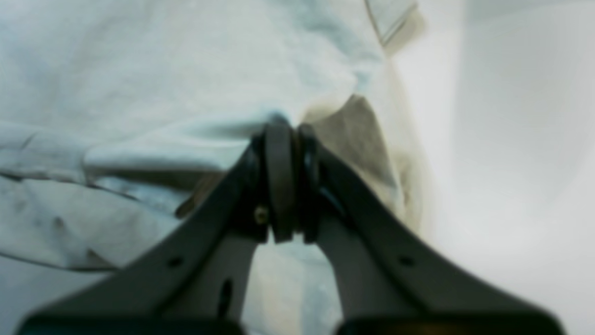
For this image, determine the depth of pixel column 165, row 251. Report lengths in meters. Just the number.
0.060

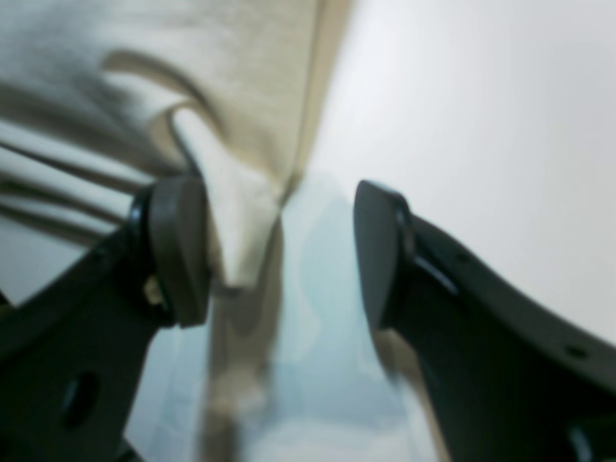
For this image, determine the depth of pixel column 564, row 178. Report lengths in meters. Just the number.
0.111

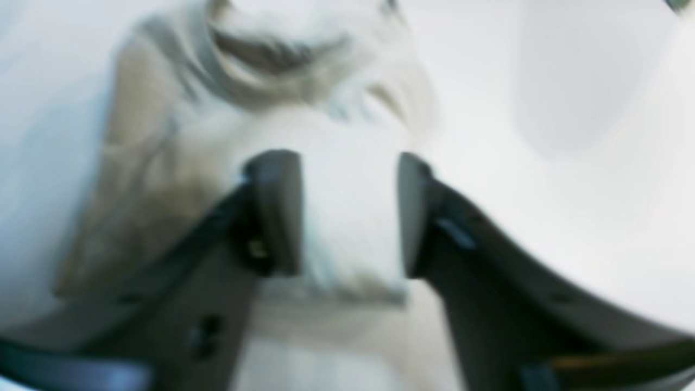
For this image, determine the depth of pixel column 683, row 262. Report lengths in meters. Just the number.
0.214

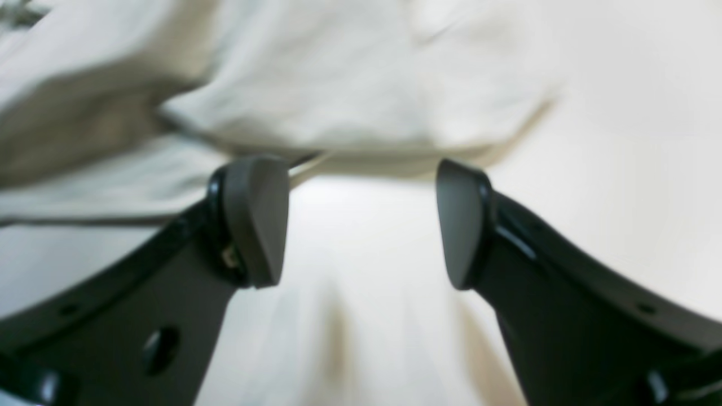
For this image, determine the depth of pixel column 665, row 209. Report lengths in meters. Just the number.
0.182

